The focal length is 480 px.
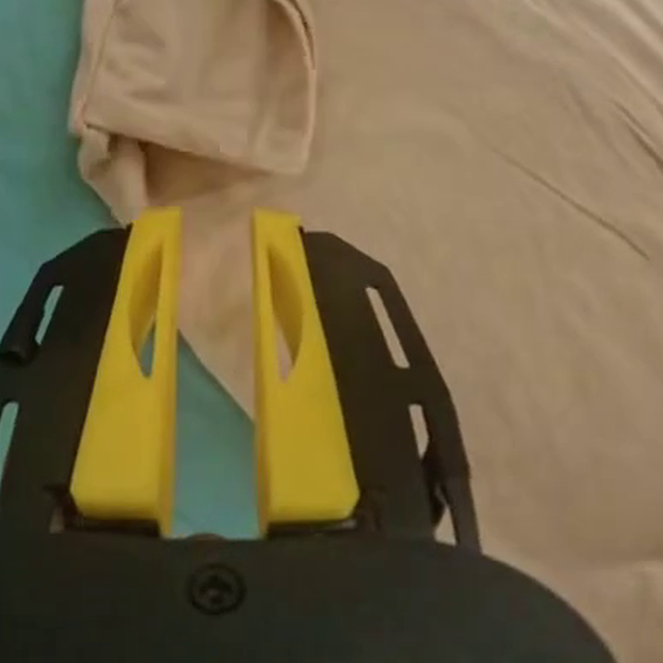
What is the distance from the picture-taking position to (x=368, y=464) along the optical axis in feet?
0.248

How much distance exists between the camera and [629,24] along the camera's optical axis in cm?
27.8

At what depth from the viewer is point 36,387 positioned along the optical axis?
7.2cm

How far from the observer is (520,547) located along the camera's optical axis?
0.800ft

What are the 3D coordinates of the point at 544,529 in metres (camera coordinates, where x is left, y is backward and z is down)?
(-0.117, -0.247, 0.109)

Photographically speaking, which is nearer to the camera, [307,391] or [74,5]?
[307,391]

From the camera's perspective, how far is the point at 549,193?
249 mm

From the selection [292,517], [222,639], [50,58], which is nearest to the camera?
[222,639]

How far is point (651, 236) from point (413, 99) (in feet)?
0.576

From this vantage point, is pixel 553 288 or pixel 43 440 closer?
pixel 43 440

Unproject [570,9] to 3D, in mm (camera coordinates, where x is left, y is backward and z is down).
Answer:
(-176, -263, -203)

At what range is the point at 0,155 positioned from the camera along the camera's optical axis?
17.9 cm

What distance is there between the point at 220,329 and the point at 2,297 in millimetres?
101

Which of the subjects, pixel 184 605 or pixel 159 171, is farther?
pixel 159 171

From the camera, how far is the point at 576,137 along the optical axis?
257mm

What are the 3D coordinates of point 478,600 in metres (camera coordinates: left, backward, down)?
(-0.020, -0.058, 0.035)

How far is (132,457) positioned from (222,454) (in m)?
0.146

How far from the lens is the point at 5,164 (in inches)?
7.09

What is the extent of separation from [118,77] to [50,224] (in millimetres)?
75

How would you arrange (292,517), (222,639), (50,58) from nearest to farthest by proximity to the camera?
(222,639) → (292,517) → (50,58)

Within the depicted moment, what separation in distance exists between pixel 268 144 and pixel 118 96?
0.237 ft

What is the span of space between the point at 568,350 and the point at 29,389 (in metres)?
0.252

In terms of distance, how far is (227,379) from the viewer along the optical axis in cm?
20.8
